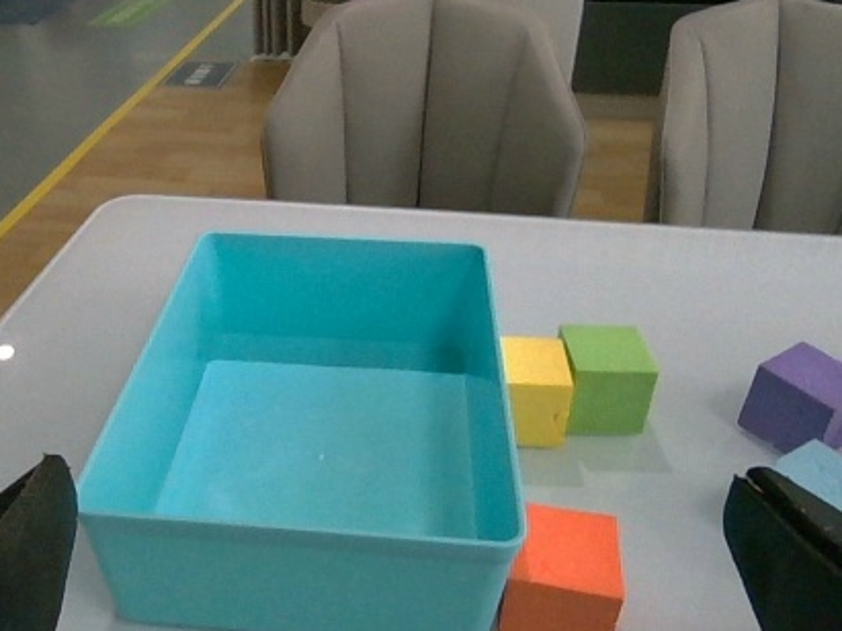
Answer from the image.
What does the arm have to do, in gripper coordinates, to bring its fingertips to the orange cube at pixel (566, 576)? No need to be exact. Right 0.12 metres / down 0.27 metres / forward 0.23 metres
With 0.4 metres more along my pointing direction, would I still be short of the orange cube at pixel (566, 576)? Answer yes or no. No
